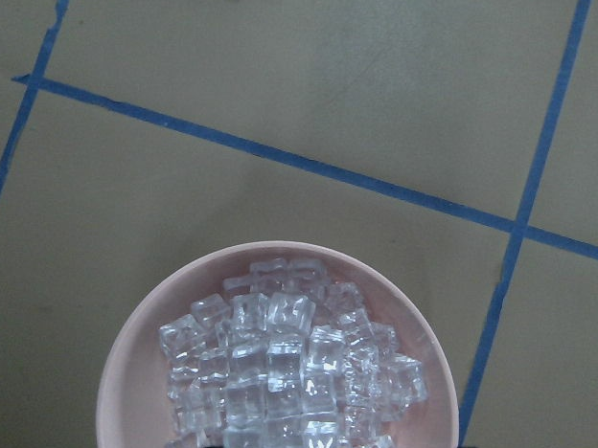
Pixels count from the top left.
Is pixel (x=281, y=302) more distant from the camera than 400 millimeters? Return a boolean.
False
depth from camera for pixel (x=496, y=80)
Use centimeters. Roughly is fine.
35 centimeters
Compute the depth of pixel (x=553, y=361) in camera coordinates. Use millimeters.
342 millimeters
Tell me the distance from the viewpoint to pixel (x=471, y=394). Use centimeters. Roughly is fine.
34 centimeters
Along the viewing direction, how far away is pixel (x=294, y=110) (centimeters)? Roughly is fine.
35 centimeters
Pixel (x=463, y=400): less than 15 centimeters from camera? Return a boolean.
False
